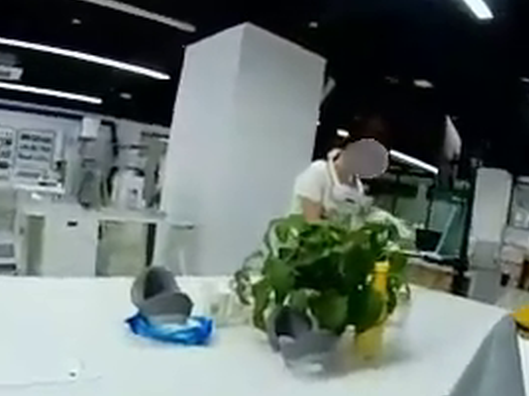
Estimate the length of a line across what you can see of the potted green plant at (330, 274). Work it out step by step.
Physical size ≈ 37.9 cm
Opposite edges: (236, 272), (405, 276)
Size in the image = √((405 − 236)² + (276 − 272)²) = 169 px
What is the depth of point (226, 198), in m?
3.45
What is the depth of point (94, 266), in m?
2.71
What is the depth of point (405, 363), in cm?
89.3
